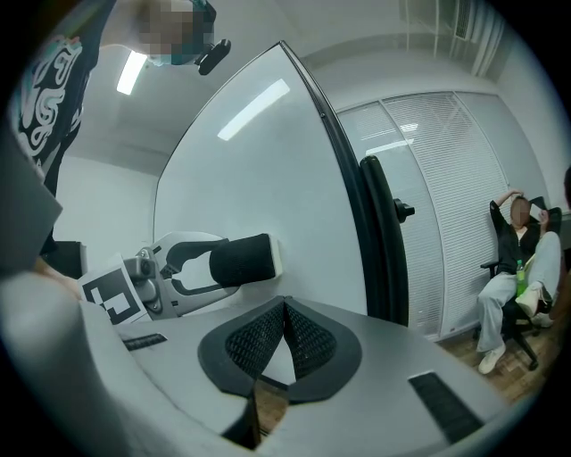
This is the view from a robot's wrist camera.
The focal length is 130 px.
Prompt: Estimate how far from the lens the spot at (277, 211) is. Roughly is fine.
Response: 7 inches

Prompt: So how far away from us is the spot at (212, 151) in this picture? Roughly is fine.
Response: 12 inches

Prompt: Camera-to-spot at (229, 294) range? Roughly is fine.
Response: 7 inches

